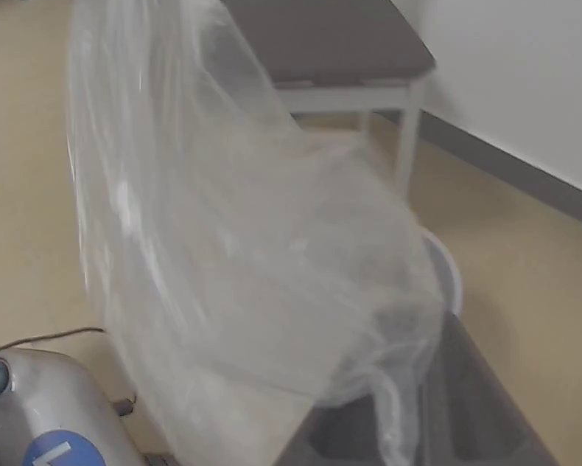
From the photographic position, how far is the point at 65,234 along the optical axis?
0.913m

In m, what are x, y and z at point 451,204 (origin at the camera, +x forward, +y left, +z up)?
(0.892, -0.393, 0.058)

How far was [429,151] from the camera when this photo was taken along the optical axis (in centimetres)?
101.9

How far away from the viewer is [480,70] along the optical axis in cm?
76.9

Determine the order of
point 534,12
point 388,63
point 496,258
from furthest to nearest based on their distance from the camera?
point 496,258
point 534,12
point 388,63

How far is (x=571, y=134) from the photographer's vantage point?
0.683 metres

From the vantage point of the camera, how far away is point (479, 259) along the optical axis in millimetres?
783

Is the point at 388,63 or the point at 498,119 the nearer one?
the point at 388,63

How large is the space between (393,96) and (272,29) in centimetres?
23.0

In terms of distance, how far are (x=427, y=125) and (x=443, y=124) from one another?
0.185ft

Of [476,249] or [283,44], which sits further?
[476,249]

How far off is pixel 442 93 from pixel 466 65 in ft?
0.388

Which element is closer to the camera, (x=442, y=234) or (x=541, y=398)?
(x=541, y=398)

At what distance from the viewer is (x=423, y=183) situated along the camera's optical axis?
94.2 cm

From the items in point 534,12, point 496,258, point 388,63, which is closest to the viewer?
point 388,63

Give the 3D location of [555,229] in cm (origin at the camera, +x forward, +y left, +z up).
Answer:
(80.3, -63.9, -2.6)

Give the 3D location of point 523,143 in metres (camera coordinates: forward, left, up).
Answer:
(0.796, -0.562, 0.197)

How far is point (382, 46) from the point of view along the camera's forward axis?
0.526 meters

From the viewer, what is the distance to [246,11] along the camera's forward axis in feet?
2.066

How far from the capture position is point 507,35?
2.162 feet

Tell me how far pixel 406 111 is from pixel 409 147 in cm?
8.3

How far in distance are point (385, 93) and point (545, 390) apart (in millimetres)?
600

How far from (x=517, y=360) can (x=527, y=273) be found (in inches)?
8.23
